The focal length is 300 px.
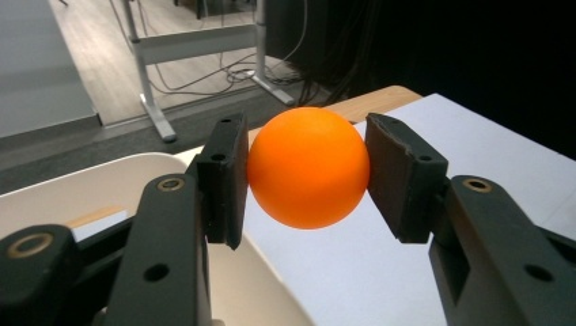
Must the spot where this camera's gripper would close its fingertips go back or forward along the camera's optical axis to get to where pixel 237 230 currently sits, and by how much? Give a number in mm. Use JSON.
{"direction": "back", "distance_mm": 17}

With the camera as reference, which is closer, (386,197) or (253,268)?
(386,197)

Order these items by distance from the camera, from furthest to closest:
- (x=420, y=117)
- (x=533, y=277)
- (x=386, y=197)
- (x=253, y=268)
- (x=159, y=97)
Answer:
(x=159, y=97) > (x=420, y=117) > (x=253, y=268) > (x=386, y=197) > (x=533, y=277)

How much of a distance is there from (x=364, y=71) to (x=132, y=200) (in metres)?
1.599

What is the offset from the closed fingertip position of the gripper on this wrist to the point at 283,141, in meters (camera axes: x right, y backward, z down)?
(-0.006, 0.007, -0.003)

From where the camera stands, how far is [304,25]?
6.154 feet

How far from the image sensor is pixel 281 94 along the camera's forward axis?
2.007 m

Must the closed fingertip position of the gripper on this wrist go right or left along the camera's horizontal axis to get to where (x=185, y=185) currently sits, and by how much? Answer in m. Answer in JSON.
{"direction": "left", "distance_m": 0.031}

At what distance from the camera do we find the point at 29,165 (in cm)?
135.7

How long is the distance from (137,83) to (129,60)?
0.462 meters

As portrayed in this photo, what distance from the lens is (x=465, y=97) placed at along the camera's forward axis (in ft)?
4.201

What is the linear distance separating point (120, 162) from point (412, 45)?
154.7 centimetres

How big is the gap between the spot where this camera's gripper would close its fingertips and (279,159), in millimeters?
11

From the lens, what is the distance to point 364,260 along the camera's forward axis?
1.080 feet

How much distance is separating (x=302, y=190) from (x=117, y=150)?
1.638 meters

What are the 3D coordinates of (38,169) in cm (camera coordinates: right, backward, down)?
(-114.4, -134.2, 2.6)

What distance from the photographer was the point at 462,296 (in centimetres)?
6.6

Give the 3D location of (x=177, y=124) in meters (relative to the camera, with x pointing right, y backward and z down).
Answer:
(-0.640, -1.704, -0.226)

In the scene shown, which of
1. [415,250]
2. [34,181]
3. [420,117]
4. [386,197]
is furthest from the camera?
[34,181]

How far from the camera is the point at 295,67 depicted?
243.9 cm

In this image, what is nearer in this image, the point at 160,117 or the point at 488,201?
the point at 488,201

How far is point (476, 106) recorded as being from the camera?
1243 millimetres

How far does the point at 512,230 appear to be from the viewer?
0.062m

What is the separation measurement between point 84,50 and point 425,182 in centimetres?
307.4

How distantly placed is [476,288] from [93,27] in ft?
12.188

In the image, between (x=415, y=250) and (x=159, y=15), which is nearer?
(x=415, y=250)

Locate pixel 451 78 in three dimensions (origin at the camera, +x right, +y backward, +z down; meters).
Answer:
(0.735, -1.314, -0.383)
